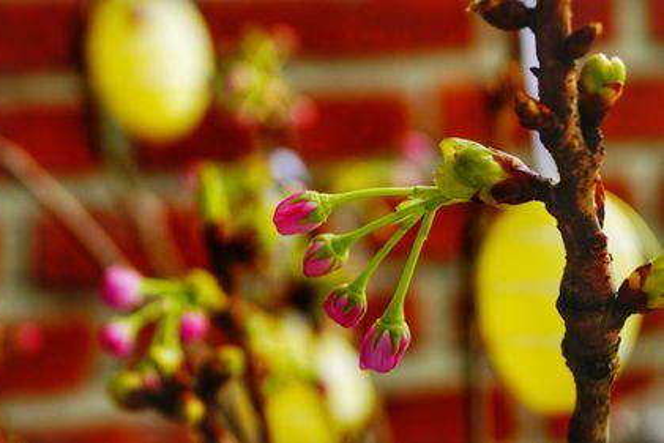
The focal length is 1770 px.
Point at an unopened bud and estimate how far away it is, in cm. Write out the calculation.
Pixel: (481, 174)
Endpoints: (440, 164), (530, 185)
Span in pixels = sqrt((530 - 440)^2 + (185 - 164)^2) = 92 px
Actual span ≈ 1.4 cm
Depth = focal length * actual span / span in pixels = 1770 * 1.4 / 92 = 26.9 cm
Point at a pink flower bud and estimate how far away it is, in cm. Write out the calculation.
Pixel: (384, 346)
Endpoints: (360, 368), (406, 323)
Span in pixels = sqrt((406 - 360)^2 + (368 - 323)^2) = 64 px
Actual span ≈ 1.0 cm
Depth = focal length * actual span / span in pixels = 1770 * 1.0 / 64 = 27.7 cm
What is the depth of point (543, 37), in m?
0.271
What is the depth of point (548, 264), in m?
0.398
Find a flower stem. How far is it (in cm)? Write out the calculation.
Pixel: (407, 273)
Endpoints: (388, 323), (434, 208)
Span in pixels = sqrt((434 - 388)^2 + (323 - 208)^2) = 124 px
Actual span ≈ 2.1 cm
Depth = focal length * actual span / span in pixels = 1770 * 2.1 / 124 = 30.0 cm
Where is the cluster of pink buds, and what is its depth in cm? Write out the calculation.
Pixel: (421, 208)
Endpoints: (324, 303), (497, 152)
Span in pixels = sqrt((497 - 324)^2 + (303 - 152)^2) = 230 px
Actual span ≈ 3.8 cm
Depth = focal length * actual span / span in pixels = 1770 * 3.8 / 230 = 29.2 cm
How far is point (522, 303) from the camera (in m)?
0.397
